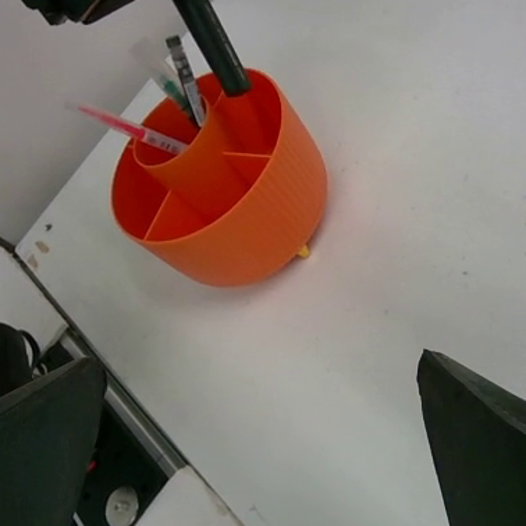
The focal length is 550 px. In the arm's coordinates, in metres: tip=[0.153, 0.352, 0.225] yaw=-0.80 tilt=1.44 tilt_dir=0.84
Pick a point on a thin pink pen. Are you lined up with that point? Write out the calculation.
Thin pink pen: pixel (124, 128)
Going straight down, the gripper lands at: (448, 497)
Error right in the picture ≈ -0.142 m
Error up in the picture ≈ 0.226 m
Picture right, in the arm's axes = (cos(yaw), sin(yaw)) = (cos(-0.80), sin(-0.80)) = (0.697, -0.717)
Picture up, in the arm's axes = (-sin(yaw), cos(yaw)) = (0.717, 0.697)
Move = error right × picture right + error up × picture up = -0.142 × (0.697, -0.717) + 0.226 × (0.717, 0.697) = (0.063, 0.259) m
Goal = tip + move = (0.153, 0.352) + (0.063, 0.259) = (0.216, 0.611) m
Length of the move = √(0.063² + 0.259²) = 0.267 m
Lined up (within 0.02 m)? 0.267 ≥ 0.02, so no
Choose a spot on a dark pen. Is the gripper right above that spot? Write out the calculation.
Dark pen: pixel (184, 77)
Going straight down, the gripper lands at: (448, 497)
Error right in the picture ≈ -0.090 m
Error up in the picture ≈ 0.239 m
Picture right, in the arm's axes = (cos(yaw), sin(yaw)) = (cos(-0.80), sin(-0.80)) = (0.697, -0.717)
Picture up, in the arm's axes = (-sin(yaw), cos(yaw)) = (0.717, 0.697)
Move = error right × picture right + error up × picture up = -0.090 × (0.697, -0.717) + 0.239 × (0.717, 0.697) = (0.109, 0.231) m
Goal = tip + move = (0.153, 0.352) + (0.109, 0.231) = (0.262, 0.583) m
Length of the move = √(0.109² + 0.231²) = 0.255 m
Lined up (within 0.02 m)? 0.255 ≥ 0.02, so no
